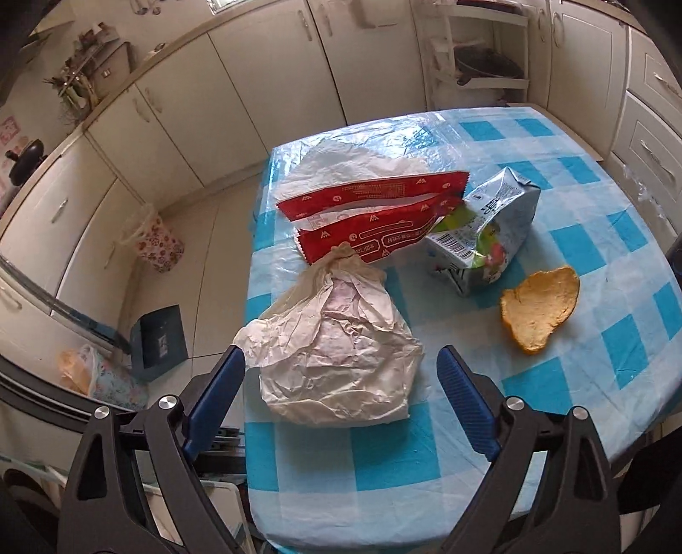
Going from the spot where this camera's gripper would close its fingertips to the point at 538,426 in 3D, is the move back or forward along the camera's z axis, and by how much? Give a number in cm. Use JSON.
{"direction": "back", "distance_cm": 7.8}

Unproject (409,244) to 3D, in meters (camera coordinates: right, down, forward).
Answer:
(0.060, -0.028, 0.218)

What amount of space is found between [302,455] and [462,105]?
3.529 ft

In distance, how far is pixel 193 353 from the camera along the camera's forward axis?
733 millimetres

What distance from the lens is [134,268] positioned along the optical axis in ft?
3.167

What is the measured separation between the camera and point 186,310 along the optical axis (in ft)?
2.736

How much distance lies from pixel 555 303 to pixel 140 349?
3.418 ft

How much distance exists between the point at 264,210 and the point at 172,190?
112.5 cm

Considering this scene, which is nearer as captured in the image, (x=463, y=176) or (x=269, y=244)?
(x=463, y=176)

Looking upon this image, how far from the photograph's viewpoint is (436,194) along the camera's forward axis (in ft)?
0.615

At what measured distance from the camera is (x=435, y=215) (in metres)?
0.195

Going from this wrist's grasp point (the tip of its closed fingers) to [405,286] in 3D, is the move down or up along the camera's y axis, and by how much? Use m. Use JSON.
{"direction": "up", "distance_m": 0.028}

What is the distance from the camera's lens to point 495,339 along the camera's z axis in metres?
0.165

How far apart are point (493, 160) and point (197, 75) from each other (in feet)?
3.416

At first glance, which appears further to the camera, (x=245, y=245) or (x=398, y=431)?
(x=245, y=245)

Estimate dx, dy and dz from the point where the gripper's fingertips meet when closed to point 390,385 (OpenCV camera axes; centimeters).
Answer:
(3.0, 2.9, 1.2)

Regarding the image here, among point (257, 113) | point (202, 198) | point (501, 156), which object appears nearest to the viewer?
point (501, 156)

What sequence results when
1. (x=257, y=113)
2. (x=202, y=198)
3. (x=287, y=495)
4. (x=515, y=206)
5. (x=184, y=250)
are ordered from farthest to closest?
1. (x=202, y=198)
2. (x=184, y=250)
3. (x=257, y=113)
4. (x=515, y=206)
5. (x=287, y=495)

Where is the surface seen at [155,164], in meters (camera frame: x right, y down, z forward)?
(-0.858, -0.526, 0.923)

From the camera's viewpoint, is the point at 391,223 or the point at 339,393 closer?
the point at 339,393

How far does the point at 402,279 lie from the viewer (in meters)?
0.211

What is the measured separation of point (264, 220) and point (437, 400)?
25.3 cm

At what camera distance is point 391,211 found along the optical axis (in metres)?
0.196

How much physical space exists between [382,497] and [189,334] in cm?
84.8

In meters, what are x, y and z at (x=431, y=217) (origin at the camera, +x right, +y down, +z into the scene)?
(0.073, -0.048, 0.197)

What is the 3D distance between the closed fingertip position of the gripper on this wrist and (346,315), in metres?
0.028

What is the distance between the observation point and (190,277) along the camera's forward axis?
91.7 cm
